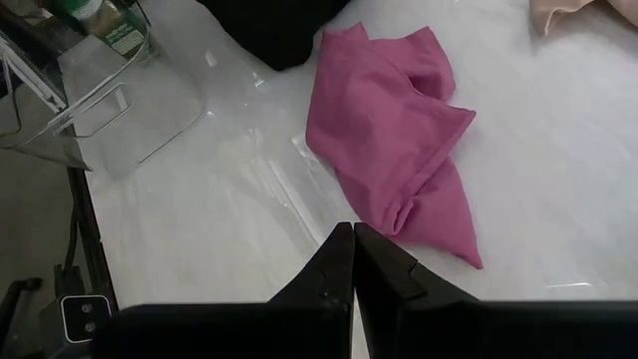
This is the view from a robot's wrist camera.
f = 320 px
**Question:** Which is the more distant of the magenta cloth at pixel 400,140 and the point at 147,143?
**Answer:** point at 147,143

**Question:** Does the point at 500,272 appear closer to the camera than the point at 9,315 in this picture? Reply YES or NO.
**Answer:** YES.

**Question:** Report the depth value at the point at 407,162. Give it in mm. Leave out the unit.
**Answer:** 261

